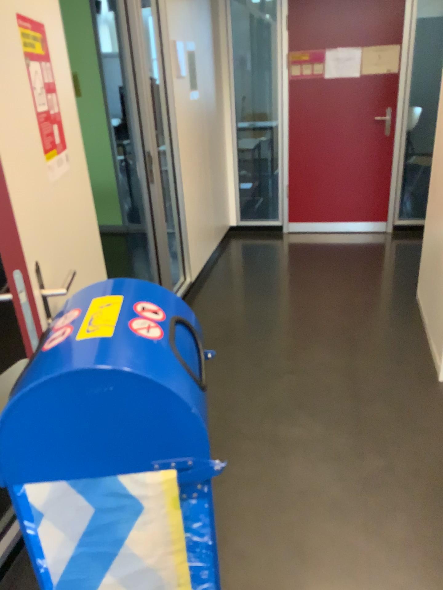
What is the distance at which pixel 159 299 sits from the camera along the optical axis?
1050 millimetres

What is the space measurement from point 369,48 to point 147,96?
214 cm

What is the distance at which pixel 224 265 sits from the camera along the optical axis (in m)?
4.13

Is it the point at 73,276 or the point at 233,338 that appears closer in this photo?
the point at 73,276

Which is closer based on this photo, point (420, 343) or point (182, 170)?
point (420, 343)

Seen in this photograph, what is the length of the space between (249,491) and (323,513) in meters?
0.29

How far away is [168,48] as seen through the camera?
3084 millimetres

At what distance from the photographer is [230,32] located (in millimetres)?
4457

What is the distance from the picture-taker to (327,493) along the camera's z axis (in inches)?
72.8

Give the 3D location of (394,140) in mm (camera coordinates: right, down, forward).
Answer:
(1541, -1311, 4266)

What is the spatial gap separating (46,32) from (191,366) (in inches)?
41.5

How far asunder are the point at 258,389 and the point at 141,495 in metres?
1.63

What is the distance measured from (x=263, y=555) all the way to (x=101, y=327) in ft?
3.82

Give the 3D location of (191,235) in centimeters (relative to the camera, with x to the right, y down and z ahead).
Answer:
(-22, -41, 366)

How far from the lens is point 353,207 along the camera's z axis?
183 inches

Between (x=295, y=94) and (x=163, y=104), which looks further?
(x=295, y=94)

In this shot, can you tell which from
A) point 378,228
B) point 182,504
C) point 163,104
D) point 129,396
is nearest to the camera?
point 129,396

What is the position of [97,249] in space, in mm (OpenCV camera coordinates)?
(-495, -159, 1929)

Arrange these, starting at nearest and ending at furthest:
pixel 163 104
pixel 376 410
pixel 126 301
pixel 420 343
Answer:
pixel 126 301 < pixel 376 410 < pixel 420 343 < pixel 163 104

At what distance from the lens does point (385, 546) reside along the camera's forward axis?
1.63 metres

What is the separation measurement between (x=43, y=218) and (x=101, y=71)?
13.2 feet

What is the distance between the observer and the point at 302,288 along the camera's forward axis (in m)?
3.61

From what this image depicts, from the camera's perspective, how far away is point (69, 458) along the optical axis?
2.78ft
